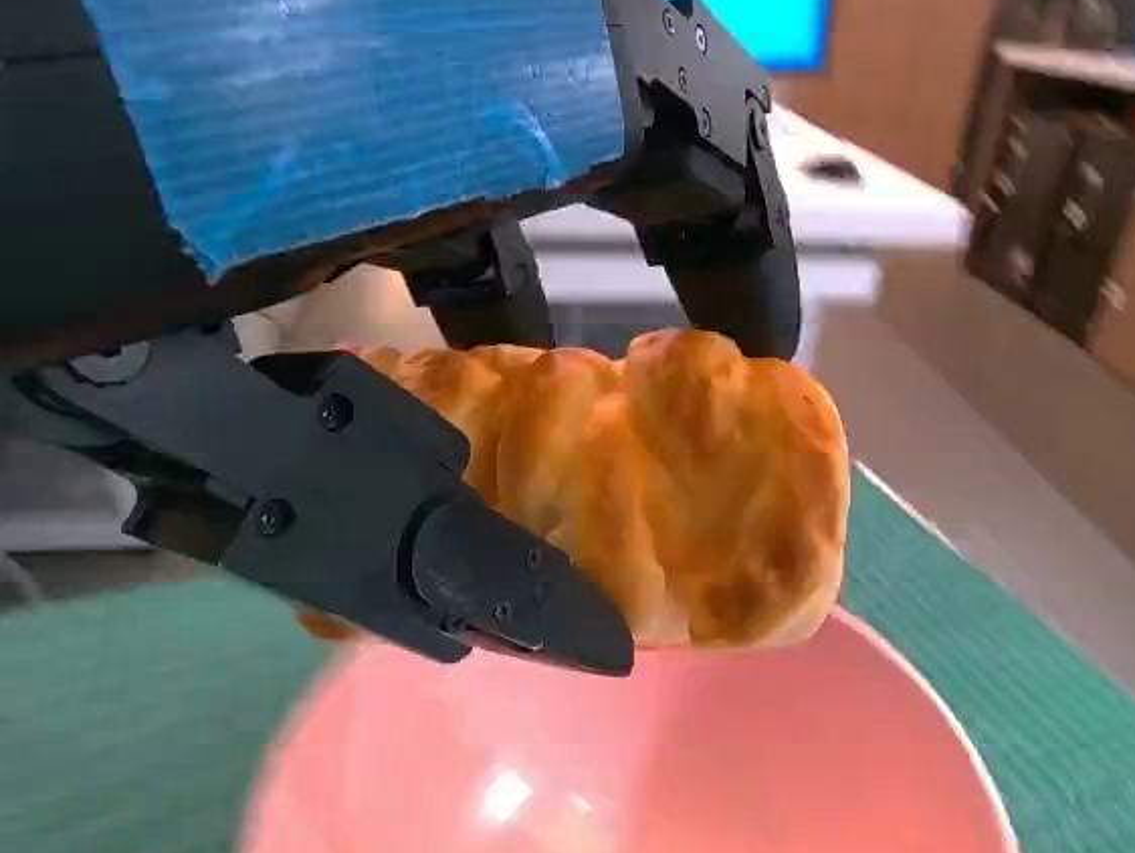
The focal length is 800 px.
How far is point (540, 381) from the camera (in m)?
0.136
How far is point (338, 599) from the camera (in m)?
0.090
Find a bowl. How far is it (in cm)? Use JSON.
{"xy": [810, 756], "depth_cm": 28.8}
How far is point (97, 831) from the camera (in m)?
0.283
